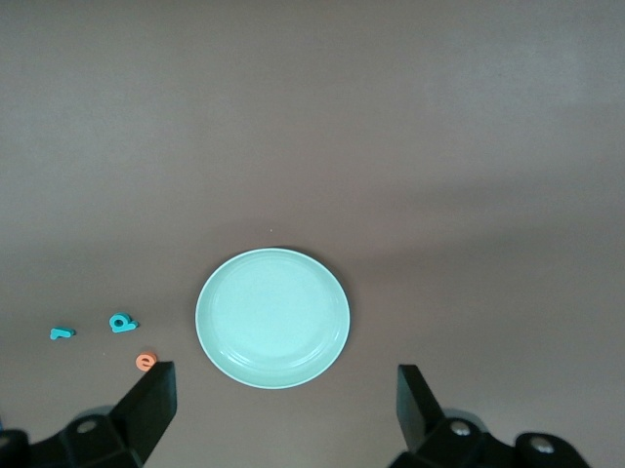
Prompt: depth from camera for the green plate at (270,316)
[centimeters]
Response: 51.0 centimeters

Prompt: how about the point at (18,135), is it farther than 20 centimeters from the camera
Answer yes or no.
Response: Yes

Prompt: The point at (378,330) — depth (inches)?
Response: 20.5 inches

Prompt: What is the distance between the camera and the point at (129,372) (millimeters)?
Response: 525 millimeters

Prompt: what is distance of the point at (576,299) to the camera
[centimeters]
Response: 52.0 centimeters

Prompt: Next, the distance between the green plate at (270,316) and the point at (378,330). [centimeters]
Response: 14.8 centimeters

